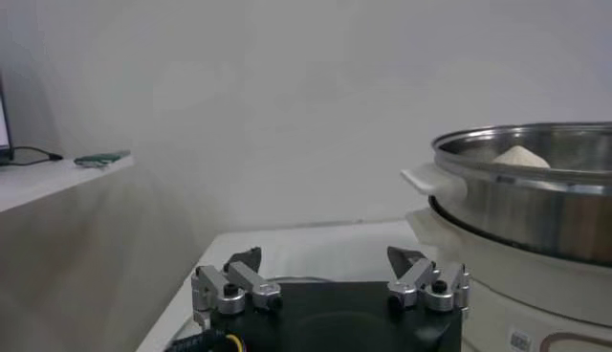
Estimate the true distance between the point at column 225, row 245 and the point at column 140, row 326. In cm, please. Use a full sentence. Going straight from the point at column 225, row 245 to the point at column 140, row 326 covers 39.4 centimeters.
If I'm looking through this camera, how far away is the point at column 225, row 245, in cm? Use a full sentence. The distance between the lens and the point at column 225, row 245 is 66.6 centimeters.
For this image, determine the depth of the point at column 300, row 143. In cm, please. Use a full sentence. Looking through the camera, the point at column 300, row 143 is about 67.2 centimeters away.
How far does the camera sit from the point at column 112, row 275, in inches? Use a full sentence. The point at column 112, row 275 lies at roughly 30.8 inches from the camera.
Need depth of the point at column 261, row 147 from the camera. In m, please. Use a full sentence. Seen from the camera, the point at column 261, row 147 lies at a depth of 0.678 meters.
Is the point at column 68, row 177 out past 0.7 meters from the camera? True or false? False
